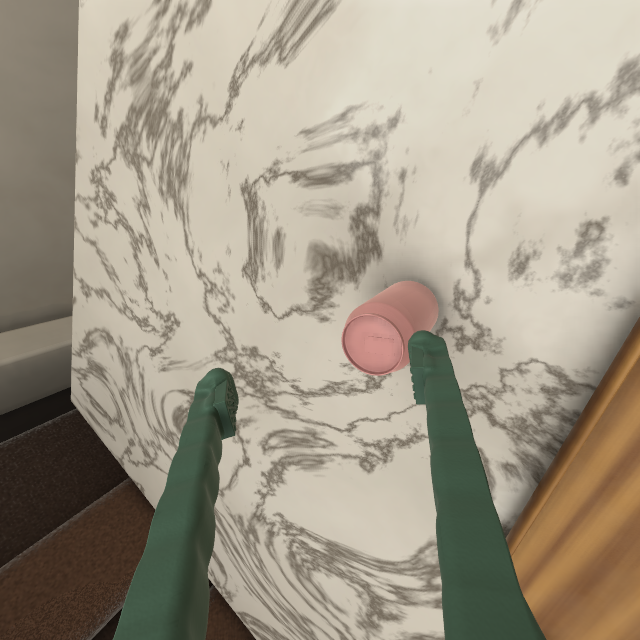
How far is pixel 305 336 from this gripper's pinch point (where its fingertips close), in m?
0.253

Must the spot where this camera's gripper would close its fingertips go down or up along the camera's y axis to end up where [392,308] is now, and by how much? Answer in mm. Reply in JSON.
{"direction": "up", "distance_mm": 37}

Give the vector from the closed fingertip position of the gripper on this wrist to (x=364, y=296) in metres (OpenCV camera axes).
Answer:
(0.052, -0.056, 0.188)

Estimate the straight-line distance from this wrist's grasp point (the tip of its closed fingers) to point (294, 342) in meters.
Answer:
0.269

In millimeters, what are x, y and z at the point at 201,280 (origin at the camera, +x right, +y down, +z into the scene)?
(-196, -65, 501)

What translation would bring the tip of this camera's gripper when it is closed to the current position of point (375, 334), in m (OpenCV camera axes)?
(0.042, -0.016, 0.064)

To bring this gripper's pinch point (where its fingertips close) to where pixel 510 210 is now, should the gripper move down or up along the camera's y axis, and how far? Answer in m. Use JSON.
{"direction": "up", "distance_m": 0.123}

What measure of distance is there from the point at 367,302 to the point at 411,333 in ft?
0.141

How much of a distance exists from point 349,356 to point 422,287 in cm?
11.0

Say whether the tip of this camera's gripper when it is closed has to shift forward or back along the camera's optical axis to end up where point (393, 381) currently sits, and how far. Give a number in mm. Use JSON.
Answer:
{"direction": "forward", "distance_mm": 202}

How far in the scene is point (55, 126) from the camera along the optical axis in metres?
1.048

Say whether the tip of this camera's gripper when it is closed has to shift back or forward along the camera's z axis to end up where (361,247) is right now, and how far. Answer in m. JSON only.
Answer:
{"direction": "forward", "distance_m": 0.172}

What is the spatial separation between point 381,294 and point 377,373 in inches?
2.78

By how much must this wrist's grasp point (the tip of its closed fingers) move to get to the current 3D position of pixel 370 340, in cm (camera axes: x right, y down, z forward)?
(3.9, -1.2, 6.6)

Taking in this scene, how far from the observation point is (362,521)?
18.70 inches

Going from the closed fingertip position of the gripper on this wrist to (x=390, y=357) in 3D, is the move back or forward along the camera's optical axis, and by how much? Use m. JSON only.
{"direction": "forward", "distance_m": 0.063}

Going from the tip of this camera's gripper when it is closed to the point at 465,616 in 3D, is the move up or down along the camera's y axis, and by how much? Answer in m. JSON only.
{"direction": "down", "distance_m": 0.017}

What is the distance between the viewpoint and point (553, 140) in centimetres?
23.7

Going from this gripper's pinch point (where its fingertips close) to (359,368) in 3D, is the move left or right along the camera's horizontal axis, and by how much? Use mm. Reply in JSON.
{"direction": "right", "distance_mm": 32}

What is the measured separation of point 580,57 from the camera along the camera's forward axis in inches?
8.56
